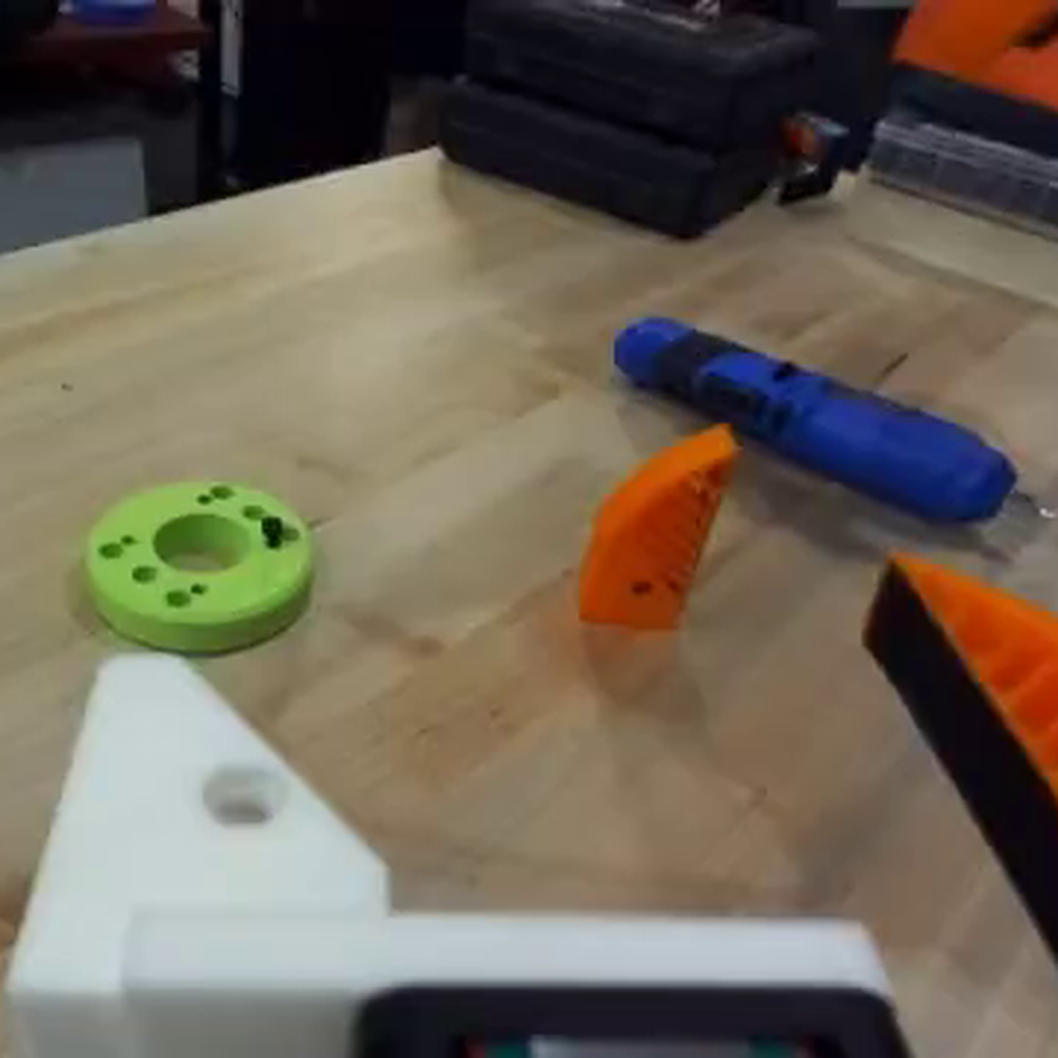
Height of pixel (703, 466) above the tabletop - 8.0 cm
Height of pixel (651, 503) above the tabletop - 6.2 cm
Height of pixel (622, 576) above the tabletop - 2.6 cm
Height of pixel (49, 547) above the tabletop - 0.0 cm
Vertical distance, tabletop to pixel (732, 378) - 3.2 cm
